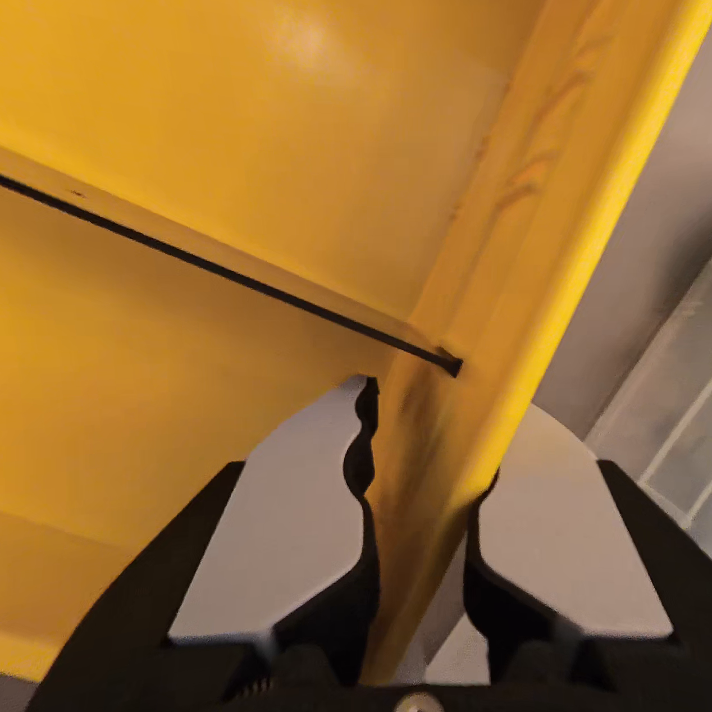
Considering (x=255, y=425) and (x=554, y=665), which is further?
(x=255, y=425)

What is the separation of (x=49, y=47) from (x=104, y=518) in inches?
6.46

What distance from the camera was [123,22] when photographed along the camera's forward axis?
16.9 centimetres

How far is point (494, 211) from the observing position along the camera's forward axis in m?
0.124

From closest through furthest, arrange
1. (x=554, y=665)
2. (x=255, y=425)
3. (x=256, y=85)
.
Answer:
(x=554, y=665)
(x=256, y=85)
(x=255, y=425)

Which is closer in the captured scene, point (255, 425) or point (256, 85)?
point (256, 85)

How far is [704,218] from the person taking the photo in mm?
166

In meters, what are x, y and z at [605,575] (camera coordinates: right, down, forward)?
(0.039, 0.034, 0.062)

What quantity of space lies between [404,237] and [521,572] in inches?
5.11

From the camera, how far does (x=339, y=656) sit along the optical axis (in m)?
0.092

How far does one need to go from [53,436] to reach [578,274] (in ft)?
0.639

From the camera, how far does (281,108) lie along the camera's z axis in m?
0.168

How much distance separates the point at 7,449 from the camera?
0.192 m

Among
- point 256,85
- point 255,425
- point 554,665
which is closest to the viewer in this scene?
point 554,665

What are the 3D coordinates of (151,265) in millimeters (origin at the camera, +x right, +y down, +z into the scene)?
(-70, -31, 179)

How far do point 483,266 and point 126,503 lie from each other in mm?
168

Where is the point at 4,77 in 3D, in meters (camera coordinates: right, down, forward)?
(-0.109, -0.087, 0.176)

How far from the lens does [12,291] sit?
0.184 metres

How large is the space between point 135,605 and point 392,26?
0.175m

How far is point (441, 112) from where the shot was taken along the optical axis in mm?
161

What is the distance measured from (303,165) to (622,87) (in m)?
0.113

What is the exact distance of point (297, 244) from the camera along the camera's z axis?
0.174 m
